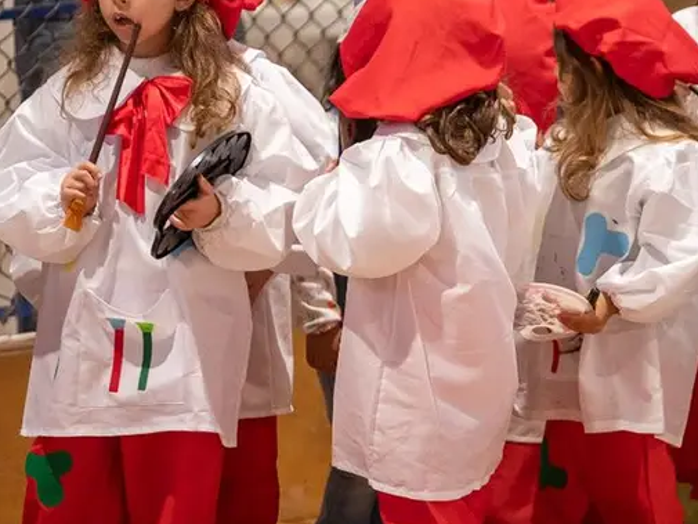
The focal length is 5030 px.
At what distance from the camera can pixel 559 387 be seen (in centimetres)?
962

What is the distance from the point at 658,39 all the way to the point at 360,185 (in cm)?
94

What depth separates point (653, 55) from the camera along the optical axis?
946 centimetres

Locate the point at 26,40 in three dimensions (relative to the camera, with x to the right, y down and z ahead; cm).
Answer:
(-78, -53, 1214)

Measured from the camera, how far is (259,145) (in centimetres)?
922

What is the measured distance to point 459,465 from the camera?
8873mm

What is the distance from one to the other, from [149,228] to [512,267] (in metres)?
0.66

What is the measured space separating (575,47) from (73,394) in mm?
1239

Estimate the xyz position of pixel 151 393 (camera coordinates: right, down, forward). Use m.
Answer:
(-0.35, 0.24, 9.04)

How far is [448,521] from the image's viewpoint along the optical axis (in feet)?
29.2

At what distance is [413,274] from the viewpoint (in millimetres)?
8876

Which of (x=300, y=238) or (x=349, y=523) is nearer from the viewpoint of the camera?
(x=300, y=238)

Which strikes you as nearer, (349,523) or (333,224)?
(333,224)

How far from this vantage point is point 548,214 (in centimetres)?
968

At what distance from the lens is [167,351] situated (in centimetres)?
908

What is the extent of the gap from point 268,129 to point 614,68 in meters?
0.72

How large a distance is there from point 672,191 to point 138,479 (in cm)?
113

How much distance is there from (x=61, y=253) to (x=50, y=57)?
2.98 meters

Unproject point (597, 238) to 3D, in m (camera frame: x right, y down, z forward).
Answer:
(0.47, -0.04, 9.52)

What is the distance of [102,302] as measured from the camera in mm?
9127
